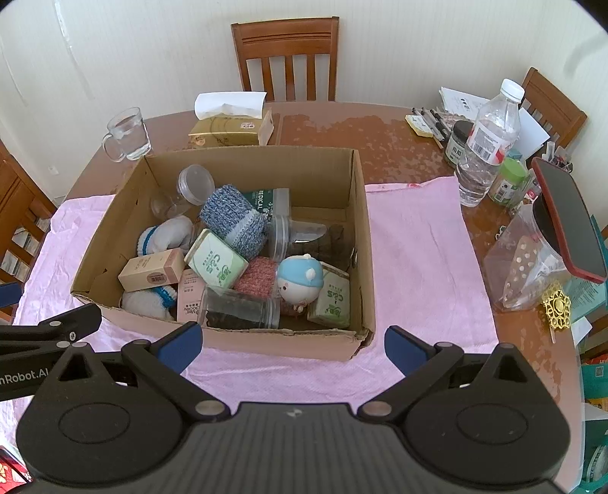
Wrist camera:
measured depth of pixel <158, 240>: 32.7 centimetres
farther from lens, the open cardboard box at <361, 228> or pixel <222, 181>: pixel <222, 181>
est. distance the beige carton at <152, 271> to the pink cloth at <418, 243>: 33.6 centimetres
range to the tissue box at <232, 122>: 43.9 centimetres
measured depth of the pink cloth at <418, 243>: 35.9 centimetres
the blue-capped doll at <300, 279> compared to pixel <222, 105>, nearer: the blue-capped doll at <300, 279>
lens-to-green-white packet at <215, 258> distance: 29.4 centimetres
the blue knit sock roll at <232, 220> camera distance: 30.0 centimetres
